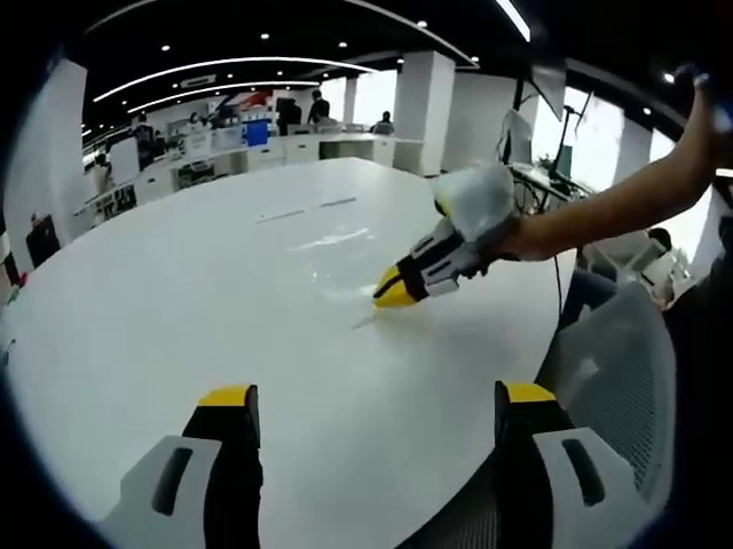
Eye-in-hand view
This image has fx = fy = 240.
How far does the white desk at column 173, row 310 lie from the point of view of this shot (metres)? 0.268 metres
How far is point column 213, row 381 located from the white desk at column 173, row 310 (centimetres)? 15.5 centimetres
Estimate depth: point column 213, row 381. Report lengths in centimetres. 20.2 centimetres
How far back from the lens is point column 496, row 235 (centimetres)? 21.1 centimetres
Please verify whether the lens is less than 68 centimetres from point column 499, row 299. yes
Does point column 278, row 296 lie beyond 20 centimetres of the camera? yes
